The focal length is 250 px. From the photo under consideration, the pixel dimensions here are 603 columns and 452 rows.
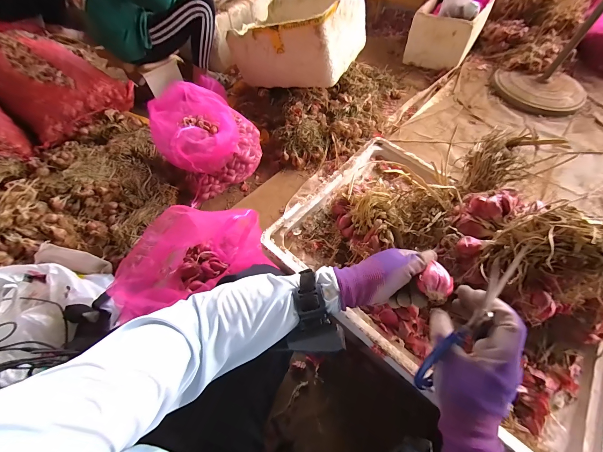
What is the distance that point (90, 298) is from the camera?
2.323ft

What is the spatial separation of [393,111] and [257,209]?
88.4 centimetres

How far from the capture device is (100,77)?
109.1 cm

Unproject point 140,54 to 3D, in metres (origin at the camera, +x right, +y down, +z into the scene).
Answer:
(-0.736, -0.785, 1.161)

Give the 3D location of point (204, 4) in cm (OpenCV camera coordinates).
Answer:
(-41.8, -96.2, 109.7)

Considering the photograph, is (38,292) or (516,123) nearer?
(38,292)

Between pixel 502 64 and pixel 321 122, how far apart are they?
110.5 centimetres

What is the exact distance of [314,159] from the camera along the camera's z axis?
112.2 centimetres

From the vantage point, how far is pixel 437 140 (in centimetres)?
115.8

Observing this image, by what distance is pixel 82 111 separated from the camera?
3.449ft

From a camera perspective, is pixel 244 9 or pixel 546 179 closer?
pixel 546 179

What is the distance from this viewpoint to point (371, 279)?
0.31 meters

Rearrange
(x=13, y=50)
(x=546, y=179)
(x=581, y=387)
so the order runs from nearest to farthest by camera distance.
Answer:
(x=581, y=387), (x=546, y=179), (x=13, y=50)

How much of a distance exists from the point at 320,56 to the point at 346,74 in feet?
0.95

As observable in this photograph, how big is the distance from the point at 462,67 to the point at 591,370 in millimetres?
1602

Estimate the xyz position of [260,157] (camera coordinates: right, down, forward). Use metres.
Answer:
(-0.172, -0.289, 1.068)

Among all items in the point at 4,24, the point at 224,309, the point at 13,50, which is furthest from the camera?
the point at 4,24

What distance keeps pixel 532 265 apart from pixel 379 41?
1877 millimetres

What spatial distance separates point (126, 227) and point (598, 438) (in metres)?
1.13

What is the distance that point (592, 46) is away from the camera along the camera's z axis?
135.9 centimetres

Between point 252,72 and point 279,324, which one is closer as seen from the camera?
point 279,324

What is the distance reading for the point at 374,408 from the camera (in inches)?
25.95

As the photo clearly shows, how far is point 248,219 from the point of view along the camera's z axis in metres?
0.66
